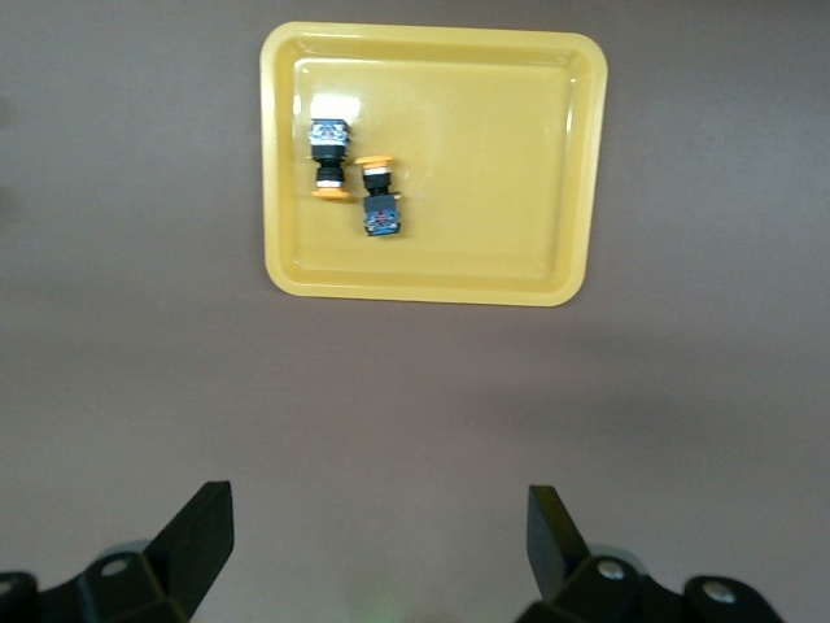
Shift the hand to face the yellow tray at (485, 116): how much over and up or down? Right 84 millimetres, then up 221 millimetres
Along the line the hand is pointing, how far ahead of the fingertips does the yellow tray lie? About 381 millimetres
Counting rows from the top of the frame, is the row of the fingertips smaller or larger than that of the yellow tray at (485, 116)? Larger
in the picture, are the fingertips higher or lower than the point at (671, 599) Higher
